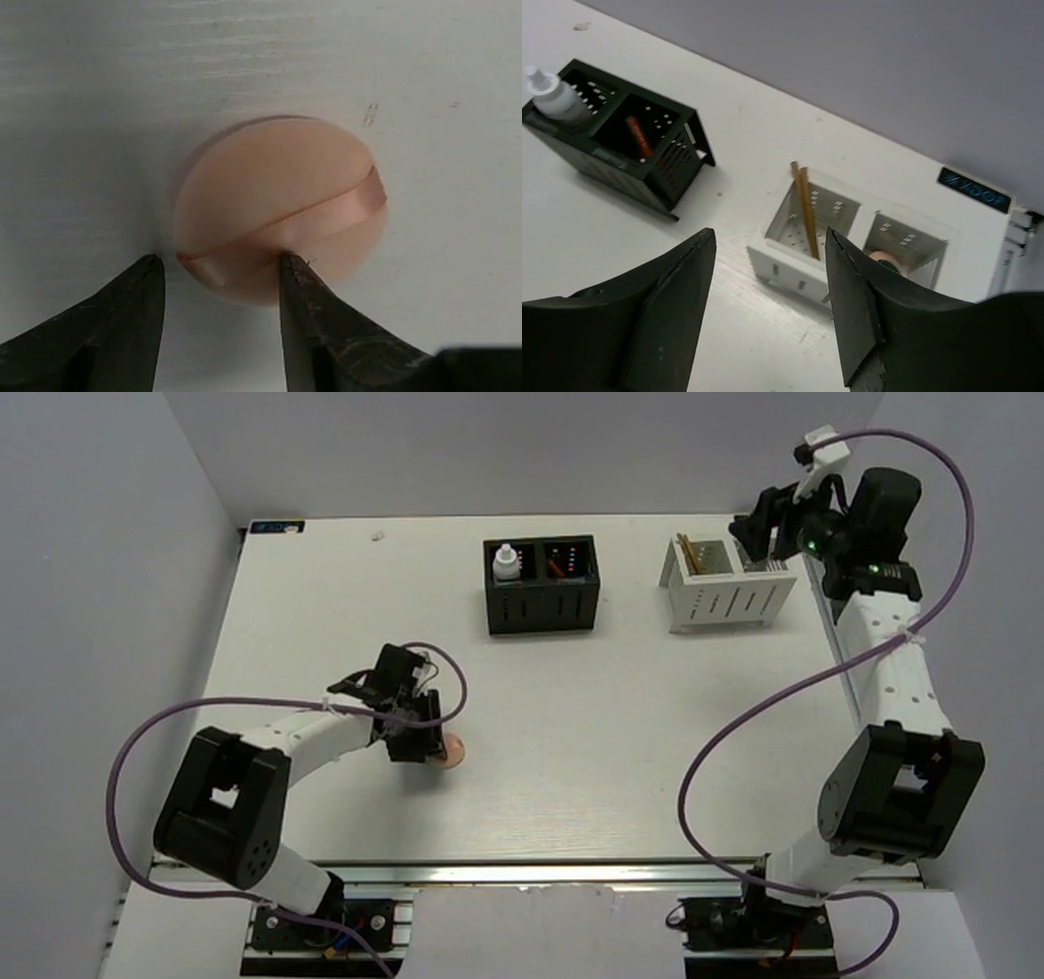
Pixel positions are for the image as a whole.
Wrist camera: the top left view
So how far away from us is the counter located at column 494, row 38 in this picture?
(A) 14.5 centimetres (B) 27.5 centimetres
(A)
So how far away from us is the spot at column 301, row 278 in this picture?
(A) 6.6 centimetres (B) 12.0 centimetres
(B)
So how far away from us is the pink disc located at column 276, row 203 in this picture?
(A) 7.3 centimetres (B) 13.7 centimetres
(B)
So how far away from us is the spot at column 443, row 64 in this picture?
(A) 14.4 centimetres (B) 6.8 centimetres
(A)
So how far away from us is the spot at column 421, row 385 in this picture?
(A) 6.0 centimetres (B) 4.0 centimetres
(B)
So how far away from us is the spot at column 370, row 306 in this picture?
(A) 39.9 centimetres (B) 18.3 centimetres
(B)
